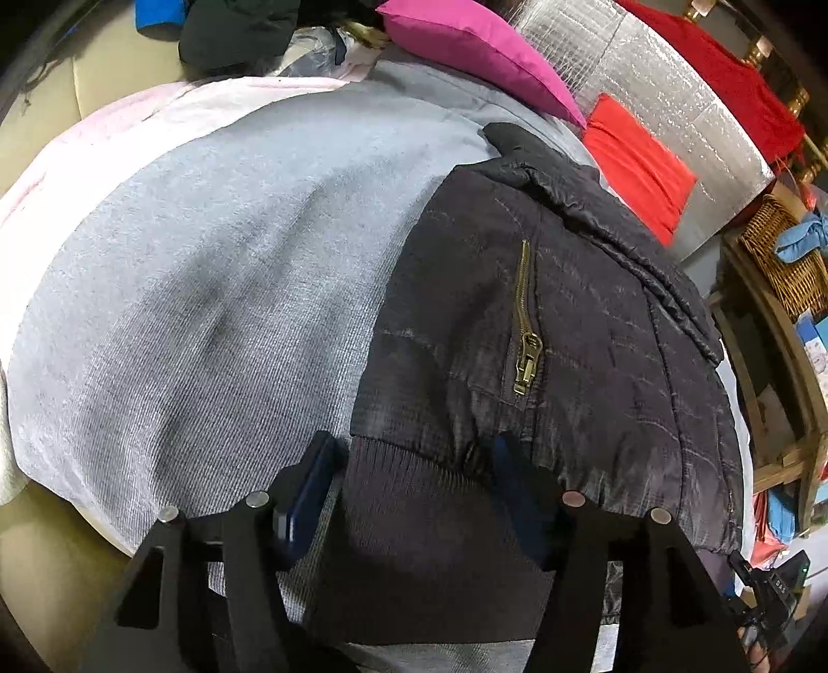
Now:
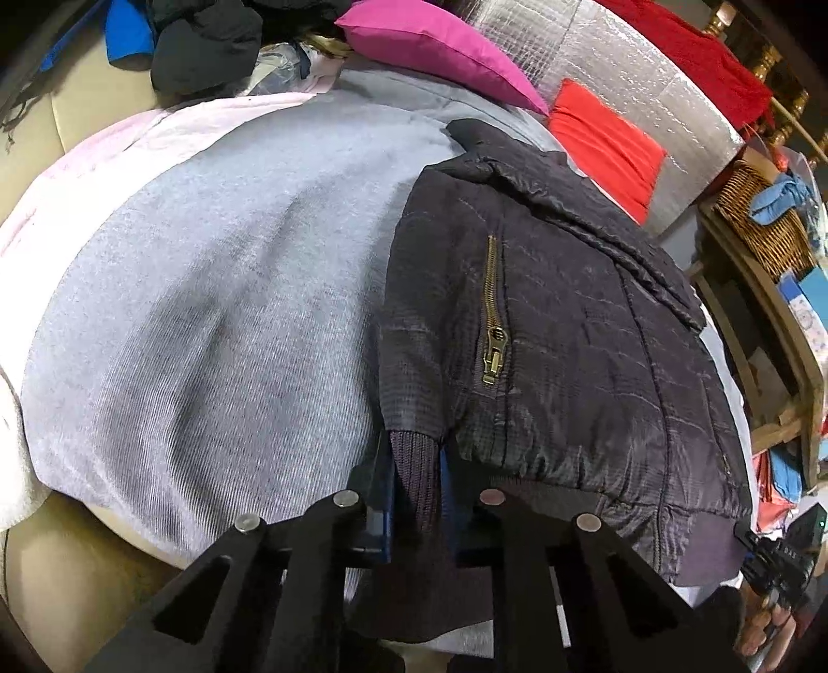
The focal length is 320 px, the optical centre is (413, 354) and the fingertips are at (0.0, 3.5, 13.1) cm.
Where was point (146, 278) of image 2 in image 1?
[144, 260]
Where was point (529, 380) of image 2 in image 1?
[559, 394]
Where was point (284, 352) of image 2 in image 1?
[291, 363]
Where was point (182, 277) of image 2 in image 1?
[182, 263]
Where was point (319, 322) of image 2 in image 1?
[332, 332]
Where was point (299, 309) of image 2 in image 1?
[312, 314]
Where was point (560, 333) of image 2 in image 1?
[588, 351]
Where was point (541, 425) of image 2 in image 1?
[567, 445]
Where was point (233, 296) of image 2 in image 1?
[238, 291]
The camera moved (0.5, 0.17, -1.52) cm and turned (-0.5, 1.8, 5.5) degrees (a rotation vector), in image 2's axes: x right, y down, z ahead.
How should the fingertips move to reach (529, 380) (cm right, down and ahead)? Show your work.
Match in image 1: (559, 394)
Lens distortion: too large to triangulate
Depth by eye: about 17.0 cm
Right of the camera: about 6.5 cm
Down from the camera: about 1.4 cm
From the fingertips = (right, down, depth) - fingertips = (6.5, 1.4, 17.0) - (0.0, 3.5, 13.1) = (6.5, -2.1, 3.9) cm
Between the fingers? no
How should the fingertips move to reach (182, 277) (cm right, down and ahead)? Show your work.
Match in image 1: (182, 263)
Lens distortion: too large to triangulate
Depth by eye: about 14.5 cm
Right of the camera: about -13.3 cm
Down from the camera: about -4.4 cm
From the fingertips = (right, down, depth) - fingertips = (-13.3, -4.4, 14.5) - (0.0, 3.5, 13.1) = (-13.3, -7.9, 1.4) cm
Between the fingers? no
